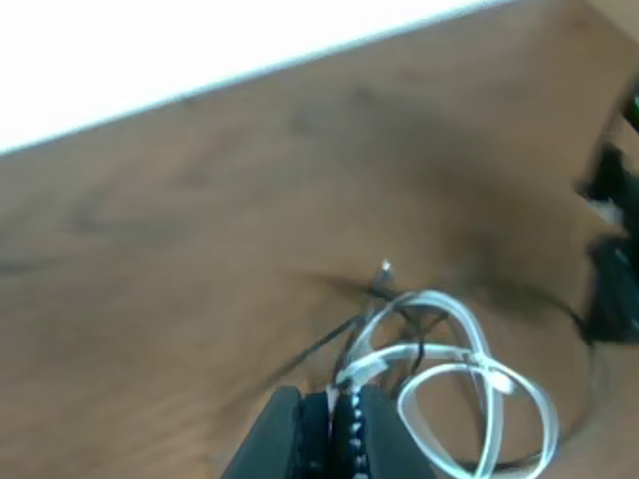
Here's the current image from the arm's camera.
1. Which is at a greater distance from the camera, point x=44, y=121 or point x=462, y=170?
Point x=462, y=170
2. Which is at a greater distance from the camera, point x=529, y=420 or point x=372, y=430?
Point x=529, y=420
3. Which is at a greater distance from the camera, point x=142, y=437 or point x=571, y=56?
Point x=571, y=56
4. I want to know how far point x=172, y=298 is from the camera.
515 millimetres
5. What's the spatial distance between point x=142, y=437 and point x=462, y=170?
411 millimetres
